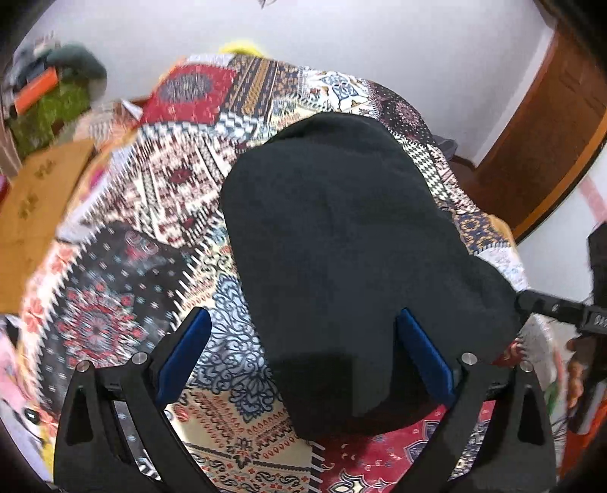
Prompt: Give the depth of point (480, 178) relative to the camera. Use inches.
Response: 64.2 inches.

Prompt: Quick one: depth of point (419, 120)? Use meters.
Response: 0.585 meters.

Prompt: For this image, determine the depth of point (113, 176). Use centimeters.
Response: 28.4 centimeters.

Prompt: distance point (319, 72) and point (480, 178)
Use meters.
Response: 1.956 meters.

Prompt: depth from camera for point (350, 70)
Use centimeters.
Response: 106.9 centimeters.

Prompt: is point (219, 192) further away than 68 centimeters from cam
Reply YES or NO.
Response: NO.

